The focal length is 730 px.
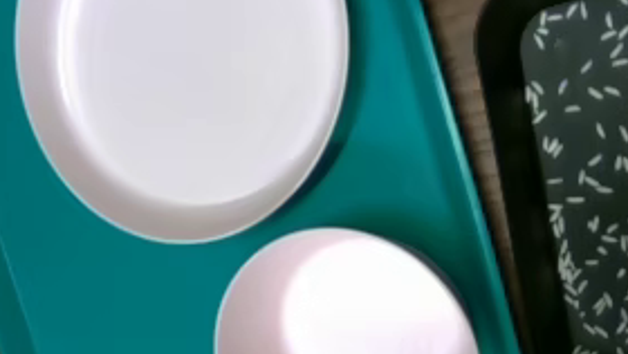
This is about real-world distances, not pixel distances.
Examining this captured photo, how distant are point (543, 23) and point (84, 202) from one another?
0.24 metres

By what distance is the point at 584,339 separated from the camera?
305 millimetres

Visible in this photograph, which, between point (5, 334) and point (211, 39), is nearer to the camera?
point (211, 39)

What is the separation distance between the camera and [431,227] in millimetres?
327

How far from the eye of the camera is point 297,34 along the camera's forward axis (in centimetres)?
34.0

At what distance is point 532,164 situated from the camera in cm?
30.6

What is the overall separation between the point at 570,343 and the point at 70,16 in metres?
0.29

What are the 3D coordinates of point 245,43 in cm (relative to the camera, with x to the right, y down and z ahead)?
(-3.2, -6.3, 35.2)

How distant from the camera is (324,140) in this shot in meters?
0.33

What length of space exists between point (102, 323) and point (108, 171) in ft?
0.30

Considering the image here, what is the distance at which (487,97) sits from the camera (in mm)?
301

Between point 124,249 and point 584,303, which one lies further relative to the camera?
point 124,249

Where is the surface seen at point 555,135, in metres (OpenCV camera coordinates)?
(0.100, -0.017, 0.301)

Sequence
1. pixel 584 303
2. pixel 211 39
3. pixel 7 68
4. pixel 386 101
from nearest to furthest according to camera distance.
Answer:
pixel 584 303 < pixel 386 101 < pixel 211 39 < pixel 7 68

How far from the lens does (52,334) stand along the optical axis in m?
0.43

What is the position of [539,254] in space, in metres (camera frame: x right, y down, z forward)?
(0.096, 0.033, 0.306)

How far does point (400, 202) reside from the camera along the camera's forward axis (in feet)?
1.09

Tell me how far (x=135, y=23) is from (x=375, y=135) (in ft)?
0.45

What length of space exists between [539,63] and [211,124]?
0.16 metres

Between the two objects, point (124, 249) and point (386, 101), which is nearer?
point (386, 101)

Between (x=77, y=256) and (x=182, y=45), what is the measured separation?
14.0cm

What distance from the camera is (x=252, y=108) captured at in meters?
0.35

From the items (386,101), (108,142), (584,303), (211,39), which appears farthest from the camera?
(108,142)
